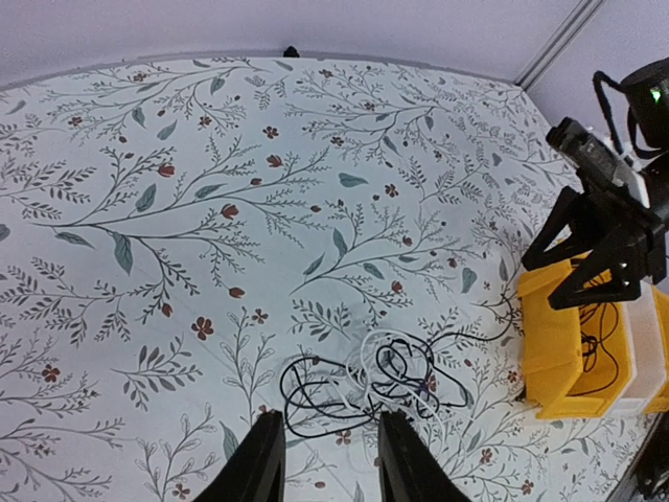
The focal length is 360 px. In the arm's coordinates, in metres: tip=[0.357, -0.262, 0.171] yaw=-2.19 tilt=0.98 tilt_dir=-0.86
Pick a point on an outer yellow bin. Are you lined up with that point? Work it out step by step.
Outer yellow bin: pixel (554, 356)
Going straight down, the gripper lands at: (255, 420)
Error right in the image ≈ 0.265 m
Error up in the image ≈ 0.042 m
Image right, in the arm's axes = (cos(yaw), sin(yaw)) = (cos(-2.19), sin(-2.19)) = (-0.580, -0.814)
Image up, in the arm's axes = (-sin(yaw), cos(yaw)) = (0.814, -0.580)
Move = error right × image right + error up × image up = 0.265 × (-0.580, -0.814) + 0.042 × (0.814, -0.580) = (-0.120, -0.240) m
Goal = tip + move = (0.357, -0.262) + (-0.120, -0.240) = (0.237, -0.502) m
Length of the move = √((-0.120)² + (-0.240)²) = 0.268 m
Lined up (within 0.02 m)? 0.268 ≥ 0.02, so no
